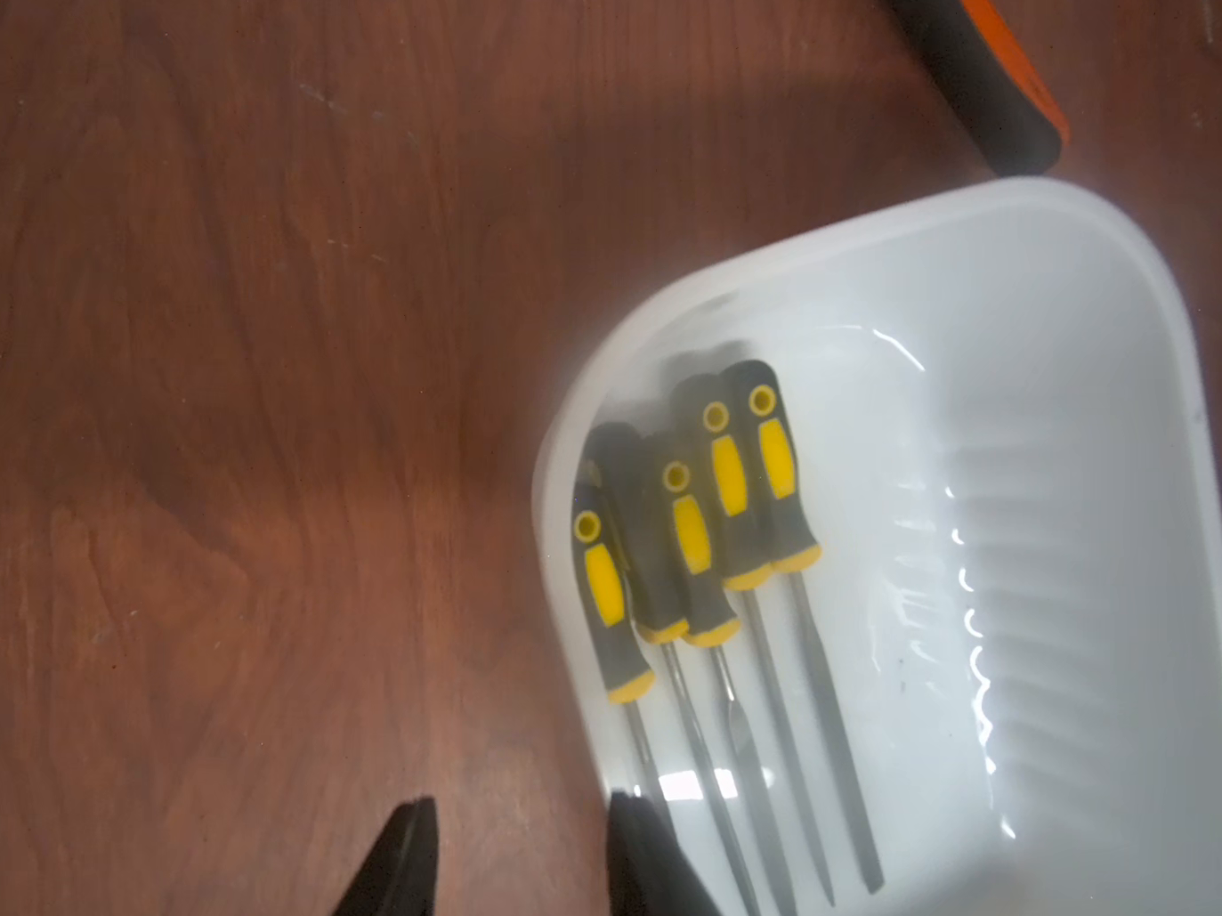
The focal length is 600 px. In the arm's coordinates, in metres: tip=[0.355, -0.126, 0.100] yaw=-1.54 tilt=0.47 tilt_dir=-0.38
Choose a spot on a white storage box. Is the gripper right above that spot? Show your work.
White storage box: at (970, 328)
Going straight down, the gripper lands at: (475, 637)
Error right in the image ≈ 0.158 m
Error up in the image ≈ 0.088 m
Image right, in the arm's axes = (cos(yaw), sin(yaw)) = (cos(-1.54), sin(-1.54)) = (0.031, -1.000)
Image up, in the arm's axes = (-sin(yaw), cos(yaw)) = (1.000, 0.031)
Move = error right × image right + error up × image up = 0.158 × (0.031, -1.000) + 0.088 × (1.000, 0.031) = (0.093, -0.155) m
Goal = tip + move = (0.355, -0.126) + (0.093, -0.155) = (0.448, -0.281) m
Length of the move = √(0.093² + (-0.155)²) = 0.181 m
Lined up (within 0.02 m)? 0.181 ≥ 0.02, so no
